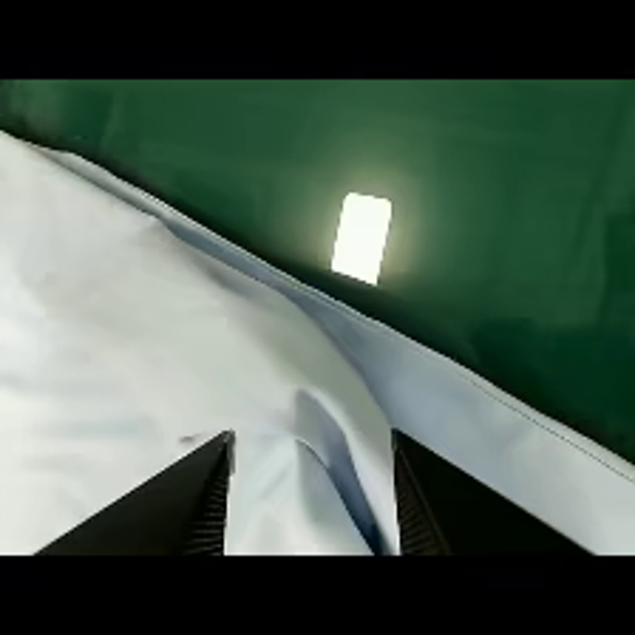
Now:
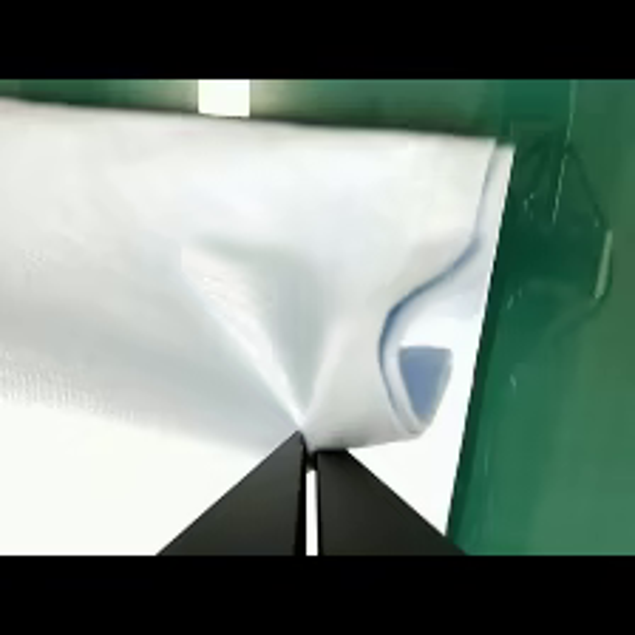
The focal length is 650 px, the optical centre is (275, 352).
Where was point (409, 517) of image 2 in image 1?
on the gripper
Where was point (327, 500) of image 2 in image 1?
on the gripper
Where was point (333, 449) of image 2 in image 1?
on the gripper
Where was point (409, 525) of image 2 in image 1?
on the gripper
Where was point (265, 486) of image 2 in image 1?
on the gripper
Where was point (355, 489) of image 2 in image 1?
on the gripper
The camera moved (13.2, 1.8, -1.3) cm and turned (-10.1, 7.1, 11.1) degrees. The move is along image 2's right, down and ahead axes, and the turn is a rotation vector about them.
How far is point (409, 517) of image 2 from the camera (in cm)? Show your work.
Same point in image 1: it moves with the camera, so can't triangulate
Estimated depth ~ 11.5 cm
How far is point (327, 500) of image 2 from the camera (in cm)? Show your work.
Same point in image 1: it moves with the camera, so can't triangulate
Estimated depth ~ 12.7 cm
